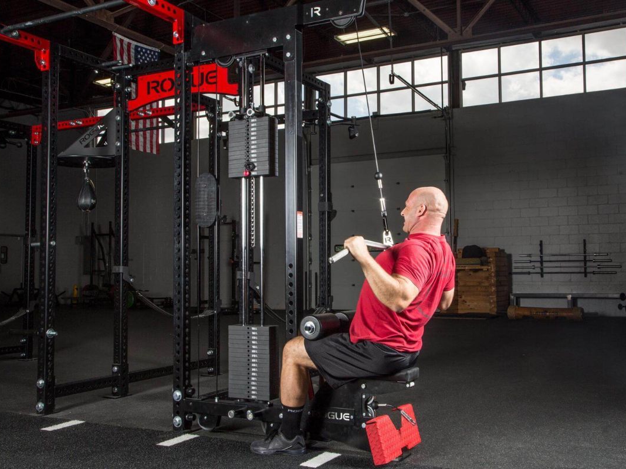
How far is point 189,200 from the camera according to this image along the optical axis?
3.59m

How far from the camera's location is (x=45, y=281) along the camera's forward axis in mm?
4016

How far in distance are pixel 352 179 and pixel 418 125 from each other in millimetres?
1759

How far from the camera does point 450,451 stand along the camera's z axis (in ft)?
10.2

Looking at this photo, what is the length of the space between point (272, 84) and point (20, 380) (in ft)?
32.4

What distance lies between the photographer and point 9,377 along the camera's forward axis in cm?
524

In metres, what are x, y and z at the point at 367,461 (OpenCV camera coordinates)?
(0.27, 1.11, 2.94)

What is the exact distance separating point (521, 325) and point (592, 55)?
208 inches

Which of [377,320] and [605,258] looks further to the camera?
[605,258]

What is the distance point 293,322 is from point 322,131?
2.35 meters

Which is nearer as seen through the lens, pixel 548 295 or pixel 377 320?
pixel 377 320

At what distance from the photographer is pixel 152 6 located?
3483mm

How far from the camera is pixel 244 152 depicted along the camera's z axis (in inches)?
127

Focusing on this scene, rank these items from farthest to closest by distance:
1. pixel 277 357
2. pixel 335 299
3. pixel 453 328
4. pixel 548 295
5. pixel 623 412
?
pixel 335 299 > pixel 548 295 > pixel 453 328 > pixel 623 412 > pixel 277 357

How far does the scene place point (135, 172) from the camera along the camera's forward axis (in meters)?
15.0

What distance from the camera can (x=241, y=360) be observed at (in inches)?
126

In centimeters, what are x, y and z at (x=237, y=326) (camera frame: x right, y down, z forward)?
(-40, 49, 320)

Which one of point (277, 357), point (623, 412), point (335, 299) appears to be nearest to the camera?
point (277, 357)

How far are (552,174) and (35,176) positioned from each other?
8657 mm

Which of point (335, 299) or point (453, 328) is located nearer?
point (453, 328)

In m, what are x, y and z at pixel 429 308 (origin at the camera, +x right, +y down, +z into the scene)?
(0.54, 0.34, 2.76)

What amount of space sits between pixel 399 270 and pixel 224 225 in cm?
1134

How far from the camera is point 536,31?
10.1 meters
